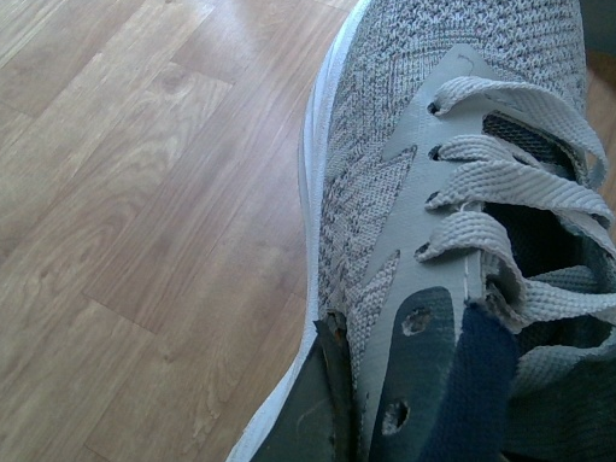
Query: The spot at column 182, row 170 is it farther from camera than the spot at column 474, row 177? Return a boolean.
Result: true
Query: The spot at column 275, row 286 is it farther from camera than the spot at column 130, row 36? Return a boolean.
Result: false
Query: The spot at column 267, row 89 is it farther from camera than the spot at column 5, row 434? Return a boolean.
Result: true
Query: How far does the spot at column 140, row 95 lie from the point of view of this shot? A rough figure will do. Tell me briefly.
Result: The z-distance from the camera to the spot at column 140, row 95 is 815 mm.
